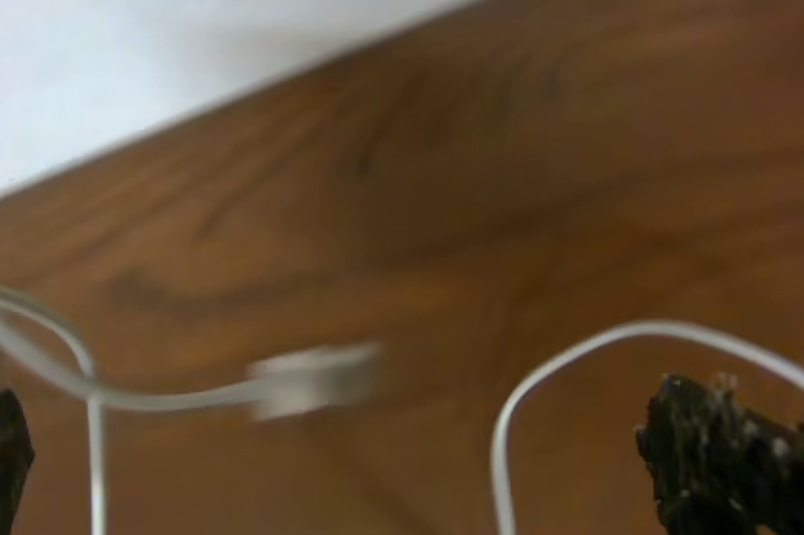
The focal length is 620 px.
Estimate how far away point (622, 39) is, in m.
0.267
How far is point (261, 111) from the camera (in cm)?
29.2
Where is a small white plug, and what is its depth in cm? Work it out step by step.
Position in the image: (321, 377)
Edges: (268, 387), (373, 370)
Size in pixels = sqrt((373 - 268)^2 + (387 - 370)^2) = 106 px
True size: about 4.2 cm
Distance from the camera = focal length * true size / size in pixels = 620 * 4.2 / 106 = 24.6 cm
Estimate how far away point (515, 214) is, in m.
0.250
